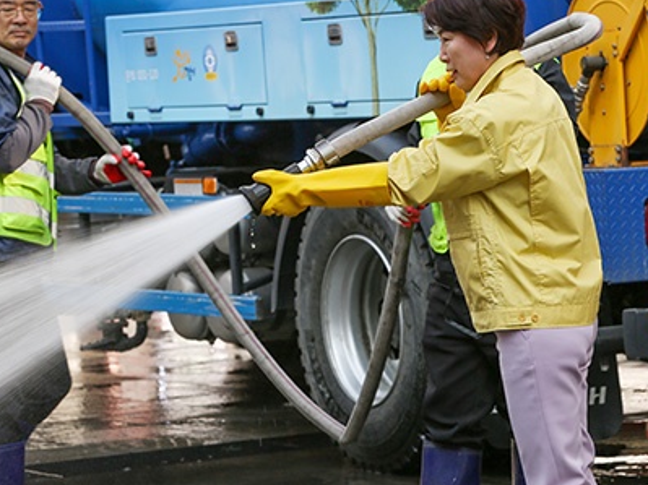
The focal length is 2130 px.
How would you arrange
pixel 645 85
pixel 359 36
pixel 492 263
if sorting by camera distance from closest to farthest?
pixel 492 263 < pixel 645 85 < pixel 359 36

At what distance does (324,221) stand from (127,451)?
1442 millimetres

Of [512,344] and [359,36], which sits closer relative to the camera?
[512,344]

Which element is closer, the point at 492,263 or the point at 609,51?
the point at 492,263

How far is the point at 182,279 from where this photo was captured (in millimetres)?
9244

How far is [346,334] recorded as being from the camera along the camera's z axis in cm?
847

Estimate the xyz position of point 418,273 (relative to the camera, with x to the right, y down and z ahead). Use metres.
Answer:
(0.34, 0.11, 7.74)

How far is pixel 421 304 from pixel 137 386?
3.66 metres

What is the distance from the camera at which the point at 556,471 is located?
540cm

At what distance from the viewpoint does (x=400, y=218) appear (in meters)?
6.24

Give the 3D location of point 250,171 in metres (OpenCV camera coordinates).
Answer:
(-0.32, -0.31, 9.33)

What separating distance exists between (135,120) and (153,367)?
276 centimetres

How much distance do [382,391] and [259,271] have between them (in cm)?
102

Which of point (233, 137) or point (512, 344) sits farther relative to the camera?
point (233, 137)

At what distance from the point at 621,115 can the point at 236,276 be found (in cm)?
251

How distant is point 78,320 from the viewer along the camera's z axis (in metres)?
8.10

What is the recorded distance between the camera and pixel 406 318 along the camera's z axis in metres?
7.85

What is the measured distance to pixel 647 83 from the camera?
22.3ft

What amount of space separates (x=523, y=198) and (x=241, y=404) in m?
5.16

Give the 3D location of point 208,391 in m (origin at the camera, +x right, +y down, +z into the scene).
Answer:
(-0.58, 0.75, 10.80)

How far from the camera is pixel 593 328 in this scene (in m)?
5.45

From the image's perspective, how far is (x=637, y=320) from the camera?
269 inches

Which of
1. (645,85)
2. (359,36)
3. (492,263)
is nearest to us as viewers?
(492,263)
